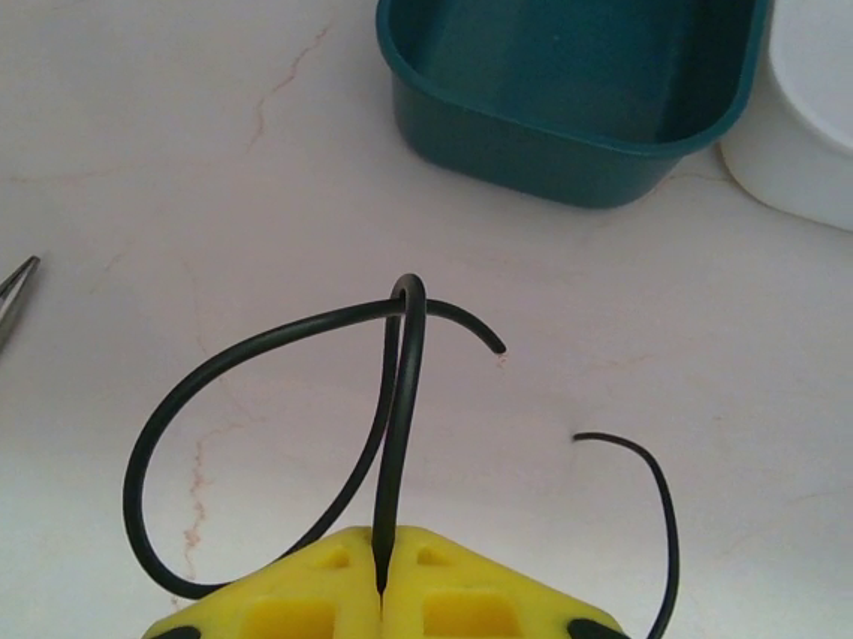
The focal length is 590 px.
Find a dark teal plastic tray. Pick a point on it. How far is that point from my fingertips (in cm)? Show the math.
Where the fingertips would meet: at (384, 560), depth ≈ 9.4 cm
Dark teal plastic tray: at (561, 92), depth ≈ 32.1 cm
Forward = object depth - fingertip depth = 32.1 - 9.4 = 22.7 cm
Right of the fingertips ≈ 10.1 cm
Down from the fingertips ≈ -17.2 cm
Distance = sqrt(forward^2 + right^2 + down^2) = sqrt(22.7^2 + 10.1^2 + (-17.2)^2) = 30.2 cm
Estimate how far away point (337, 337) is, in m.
0.28
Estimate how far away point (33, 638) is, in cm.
23.3
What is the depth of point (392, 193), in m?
0.30
